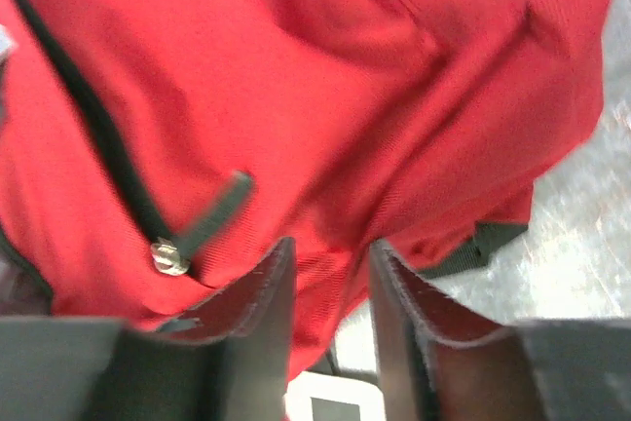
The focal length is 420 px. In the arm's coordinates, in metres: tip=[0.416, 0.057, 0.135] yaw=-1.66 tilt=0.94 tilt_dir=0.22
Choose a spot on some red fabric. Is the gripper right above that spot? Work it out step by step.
Red fabric: at (386, 83)
Going straight down, the gripper lands at: (408, 223)
Offset right in the picture ≈ 0.006 m, after correcting for the viewing angle (in raw pixels, the point is left of the landing spot)
Offset up in the picture ≈ 0.069 m
Picture right, in the arm's axes = (cos(yaw), sin(yaw)) = (cos(-1.66), sin(-1.66)) = (-0.089, -0.996)
Picture up, in the arm's axes = (-sin(yaw), cos(yaw)) = (0.996, -0.089)
Move = offset right * picture right + offset up * picture up = 0.006 * (-0.089, -0.996) + 0.069 * (0.996, -0.089) = (0.068, -0.012) m
Goal = tip + move = (0.416, 0.057) + (0.068, -0.012) = (0.484, 0.045) m
Distance to move = sqrt(0.068^2 + (-0.012)^2) = 0.069 m
Lined up (within 0.02 m)? 0.069 >= 0.02, so no
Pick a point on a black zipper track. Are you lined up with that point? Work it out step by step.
Black zipper track: at (105, 134)
Going straight down, the gripper lands at: (408, 223)
Offset right in the picture ≈ -0.147 m
Offset up in the picture ≈ 0.051 m
Picture right, in the arm's axes = (cos(yaw), sin(yaw)) = (cos(-1.66), sin(-1.66)) = (-0.089, -0.996)
Picture up, in the arm's axes = (-sin(yaw), cos(yaw)) = (0.996, -0.089)
Move = offset right * picture right + offset up * picture up = -0.147 * (-0.089, -0.996) + 0.051 * (0.996, -0.089) = (0.064, 0.142) m
Goal = tip + move = (0.416, 0.057) + (0.064, 0.142) = (0.480, 0.199) m
Distance to move = sqrt(0.064^2 + 0.142^2) = 0.156 m
Lined up (within 0.02 m)? 0.156 >= 0.02, so no
